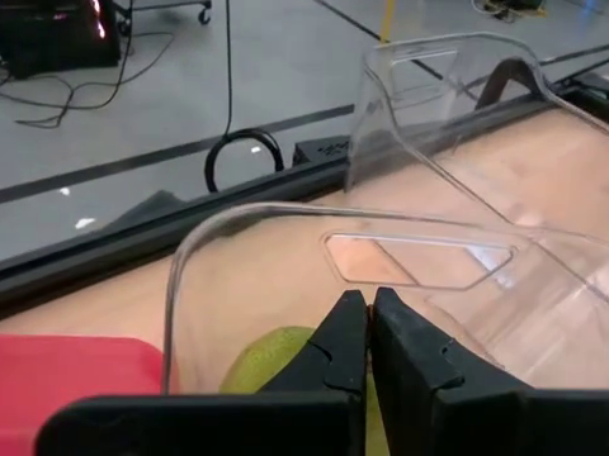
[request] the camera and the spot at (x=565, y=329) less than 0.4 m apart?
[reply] Yep.
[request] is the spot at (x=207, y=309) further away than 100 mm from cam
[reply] Yep.
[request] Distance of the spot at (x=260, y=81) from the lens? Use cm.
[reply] 218.2
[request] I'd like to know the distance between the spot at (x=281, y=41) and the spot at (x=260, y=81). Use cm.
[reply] 57.9
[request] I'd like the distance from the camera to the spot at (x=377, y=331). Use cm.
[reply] 8.6
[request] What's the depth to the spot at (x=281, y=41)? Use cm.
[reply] 259.0
